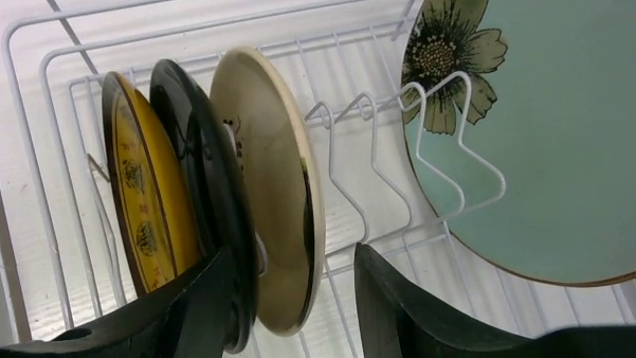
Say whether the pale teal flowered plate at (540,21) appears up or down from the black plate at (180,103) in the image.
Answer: up
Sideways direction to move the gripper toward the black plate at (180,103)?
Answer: left
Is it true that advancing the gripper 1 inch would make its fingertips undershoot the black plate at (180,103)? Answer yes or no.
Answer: yes
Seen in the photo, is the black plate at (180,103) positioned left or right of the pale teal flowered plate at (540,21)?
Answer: left
